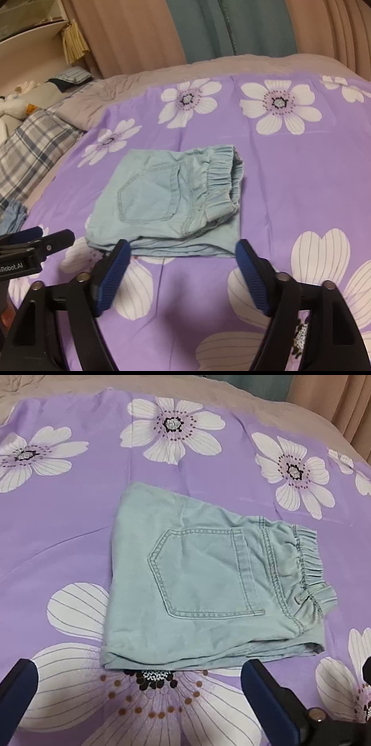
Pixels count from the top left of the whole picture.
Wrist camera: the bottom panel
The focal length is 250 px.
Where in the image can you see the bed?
[68,379]

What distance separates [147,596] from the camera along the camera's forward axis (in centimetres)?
20.7

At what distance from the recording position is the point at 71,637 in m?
0.193

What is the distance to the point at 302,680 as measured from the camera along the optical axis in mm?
216

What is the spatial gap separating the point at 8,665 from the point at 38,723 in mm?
59

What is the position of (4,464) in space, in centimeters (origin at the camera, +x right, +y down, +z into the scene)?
(-32.4, -19.5, 35.2)

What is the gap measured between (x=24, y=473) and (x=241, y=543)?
1.190 ft

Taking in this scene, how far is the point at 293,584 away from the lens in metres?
0.239

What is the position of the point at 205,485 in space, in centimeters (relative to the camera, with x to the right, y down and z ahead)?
(3.6, -12.4, 40.2)

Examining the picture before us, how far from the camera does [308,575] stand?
0.785ft

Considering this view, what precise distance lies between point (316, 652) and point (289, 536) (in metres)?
0.131

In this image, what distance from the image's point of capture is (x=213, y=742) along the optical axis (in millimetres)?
160

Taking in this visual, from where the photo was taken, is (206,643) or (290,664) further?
(290,664)

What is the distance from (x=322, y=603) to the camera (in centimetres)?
21.8

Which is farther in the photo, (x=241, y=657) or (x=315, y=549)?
(x=315, y=549)

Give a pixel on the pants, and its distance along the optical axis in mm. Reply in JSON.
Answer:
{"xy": [206, 582], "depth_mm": 242}

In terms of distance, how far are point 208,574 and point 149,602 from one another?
0.072 m

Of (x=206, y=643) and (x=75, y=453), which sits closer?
(x=206, y=643)

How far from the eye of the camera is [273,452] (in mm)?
497
